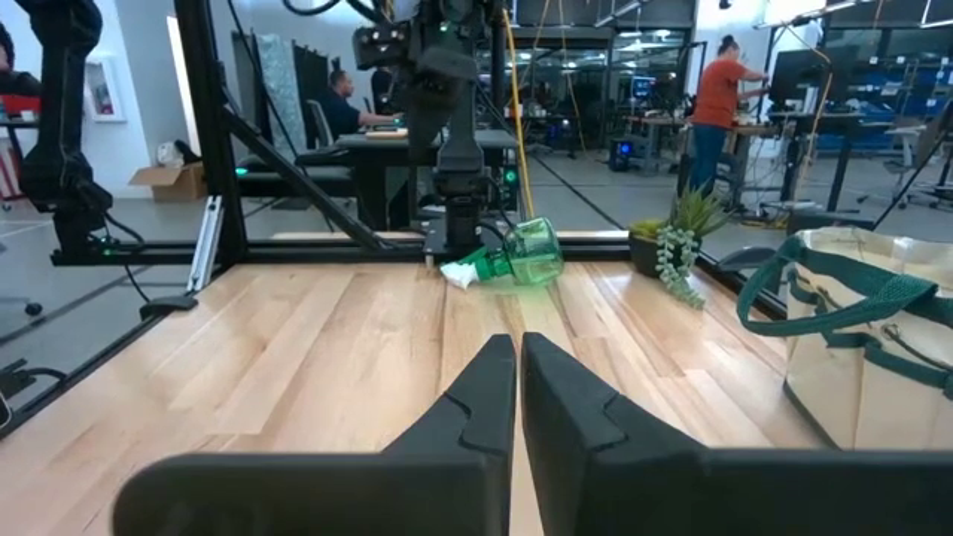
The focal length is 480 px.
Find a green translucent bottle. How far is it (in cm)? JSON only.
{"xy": [527, 259], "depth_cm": 67.6}
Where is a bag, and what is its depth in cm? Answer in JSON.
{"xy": [865, 328], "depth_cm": 29.4}
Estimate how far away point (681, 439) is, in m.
0.061
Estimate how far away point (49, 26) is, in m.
0.696
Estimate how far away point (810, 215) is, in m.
3.852
